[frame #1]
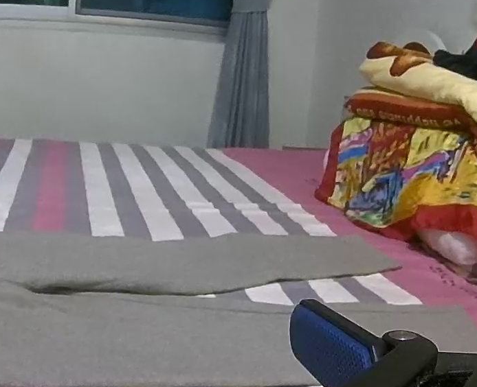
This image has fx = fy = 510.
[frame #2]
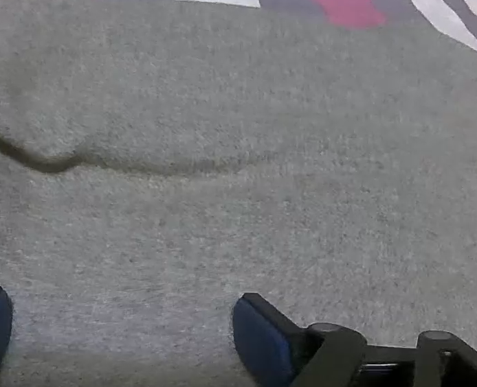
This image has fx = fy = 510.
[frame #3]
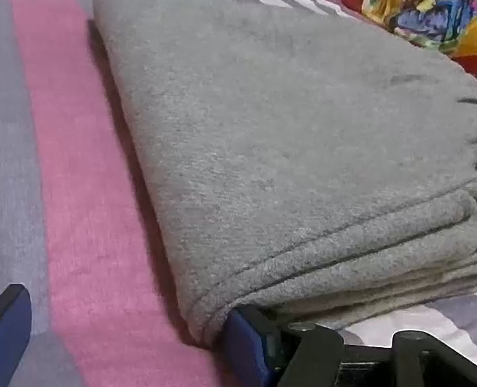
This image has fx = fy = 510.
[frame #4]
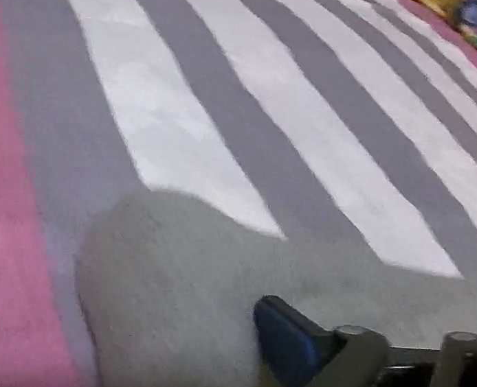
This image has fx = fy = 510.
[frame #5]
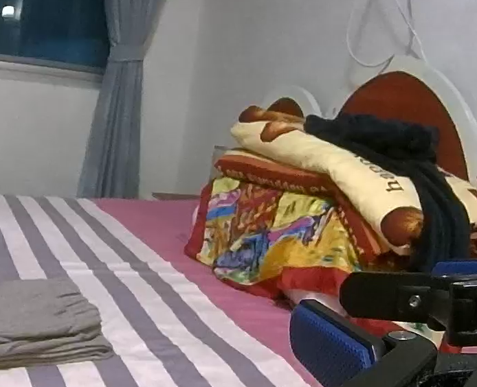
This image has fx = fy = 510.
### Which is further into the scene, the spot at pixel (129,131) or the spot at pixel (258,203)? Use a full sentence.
Seen from the camera, of the spot at pixel (129,131) and the spot at pixel (258,203) the further one is the spot at pixel (129,131).

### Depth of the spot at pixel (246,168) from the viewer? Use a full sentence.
The camera sees the spot at pixel (246,168) at a depth of 133.4 cm.

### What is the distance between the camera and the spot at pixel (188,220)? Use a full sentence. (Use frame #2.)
The camera depth at the spot at pixel (188,220) is 17.5 cm.

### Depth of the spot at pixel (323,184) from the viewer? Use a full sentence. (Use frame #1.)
The spot at pixel (323,184) lies at roughly 129.7 cm from the camera.

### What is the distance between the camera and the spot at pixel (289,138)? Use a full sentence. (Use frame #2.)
The distance between the lens and the spot at pixel (289,138) is 21.6 cm.

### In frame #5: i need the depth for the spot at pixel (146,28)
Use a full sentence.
The spot at pixel (146,28) has a depth from the camera of 237.8 cm.

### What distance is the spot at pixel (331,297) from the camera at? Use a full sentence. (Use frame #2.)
The image puts the spot at pixel (331,297) at a depth of 17.0 cm.

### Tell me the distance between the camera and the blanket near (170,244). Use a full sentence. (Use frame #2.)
From the lens, the blanket near (170,244) is about 16.7 cm away.

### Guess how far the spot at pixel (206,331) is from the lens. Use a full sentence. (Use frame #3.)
Measured from the camera, the spot at pixel (206,331) is 14.0 cm away.

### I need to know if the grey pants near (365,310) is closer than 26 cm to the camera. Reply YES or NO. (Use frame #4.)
YES

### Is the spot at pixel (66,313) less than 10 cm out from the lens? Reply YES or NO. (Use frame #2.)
NO

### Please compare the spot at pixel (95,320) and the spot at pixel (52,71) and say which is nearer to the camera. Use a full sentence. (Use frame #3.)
Weighing the spot at pixel (95,320) against the spot at pixel (52,71) for camera distance, the nearer is the spot at pixel (95,320).

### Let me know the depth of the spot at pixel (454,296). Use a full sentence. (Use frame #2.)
The range from the camera to the spot at pixel (454,296) is 18.2 cm.

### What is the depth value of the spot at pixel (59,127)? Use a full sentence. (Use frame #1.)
Seen from the camera, the spot at pixel (59,127) lies at a depth of 216.2 cm.

